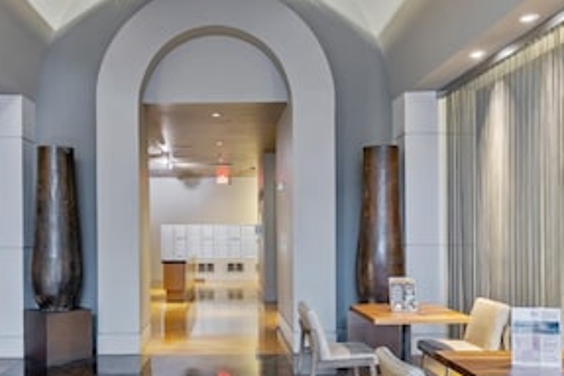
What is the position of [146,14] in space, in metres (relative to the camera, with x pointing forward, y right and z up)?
(7.10, -1.53, 1.91)

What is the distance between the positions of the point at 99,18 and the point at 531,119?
4.96 metres

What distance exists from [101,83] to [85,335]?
2.80 m

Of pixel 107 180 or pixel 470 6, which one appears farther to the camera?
pixel 107 180

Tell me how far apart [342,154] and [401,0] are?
72.7 inches

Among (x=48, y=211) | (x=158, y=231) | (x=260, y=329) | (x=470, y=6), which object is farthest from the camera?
(x=158, y=231)

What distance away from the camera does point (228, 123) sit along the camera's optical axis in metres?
9.03

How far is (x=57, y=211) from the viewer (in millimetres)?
6665

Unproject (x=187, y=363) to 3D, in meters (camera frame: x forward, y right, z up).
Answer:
(6.65, -1.02, -1.88)

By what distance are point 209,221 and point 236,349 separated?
10.3m

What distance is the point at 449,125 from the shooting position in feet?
23.3

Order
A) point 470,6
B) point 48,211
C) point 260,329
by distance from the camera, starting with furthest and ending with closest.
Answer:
point 260,329
point 48,211
point 470,6

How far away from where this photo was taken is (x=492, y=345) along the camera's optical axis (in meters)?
5.09

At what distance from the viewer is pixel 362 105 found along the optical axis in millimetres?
7752

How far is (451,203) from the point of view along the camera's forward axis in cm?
696

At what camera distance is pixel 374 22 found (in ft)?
24.9

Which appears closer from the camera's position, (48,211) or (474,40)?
(474,40)

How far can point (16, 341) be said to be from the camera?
676cm

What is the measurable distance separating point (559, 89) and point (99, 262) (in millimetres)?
4802

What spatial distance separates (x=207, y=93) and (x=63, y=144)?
71.8 inches

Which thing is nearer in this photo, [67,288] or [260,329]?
[67,288]

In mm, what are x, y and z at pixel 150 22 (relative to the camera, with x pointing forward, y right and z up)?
(7103, -1489, 1827)

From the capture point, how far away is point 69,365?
648cm
